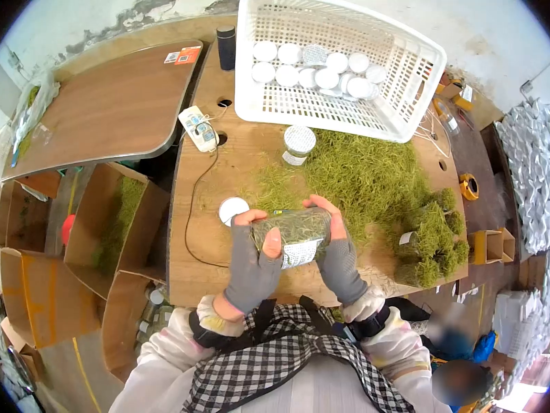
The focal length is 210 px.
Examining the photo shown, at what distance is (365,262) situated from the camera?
0.593 metres

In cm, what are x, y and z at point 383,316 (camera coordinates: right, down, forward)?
(17.5, 17.6, 27.6)

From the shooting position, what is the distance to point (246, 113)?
1.736 ft

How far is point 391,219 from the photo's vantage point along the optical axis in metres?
0.633

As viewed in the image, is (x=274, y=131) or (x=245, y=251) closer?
(x=245, y=251)

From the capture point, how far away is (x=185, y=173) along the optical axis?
0.597m

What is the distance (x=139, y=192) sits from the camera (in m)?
1.168

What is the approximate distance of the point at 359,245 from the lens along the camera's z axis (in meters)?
0.610

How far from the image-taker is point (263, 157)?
63.2 cm

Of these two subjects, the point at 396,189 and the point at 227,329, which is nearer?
the point at 227,329

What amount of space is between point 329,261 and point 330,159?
1.269ft

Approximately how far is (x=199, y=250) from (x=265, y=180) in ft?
0.892

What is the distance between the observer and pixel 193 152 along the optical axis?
2.030ft

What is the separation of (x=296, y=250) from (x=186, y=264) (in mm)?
390

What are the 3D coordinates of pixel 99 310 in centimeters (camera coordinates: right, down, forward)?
(-139.6, 80.8, 107.7)

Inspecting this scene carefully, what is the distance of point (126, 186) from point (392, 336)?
1.547 m

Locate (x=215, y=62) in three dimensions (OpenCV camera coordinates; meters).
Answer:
(-0.244, -0.584, 0.690)

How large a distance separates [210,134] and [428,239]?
729 millimetres

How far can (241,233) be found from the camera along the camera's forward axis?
0.913 ft

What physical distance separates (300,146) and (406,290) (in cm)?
59.0
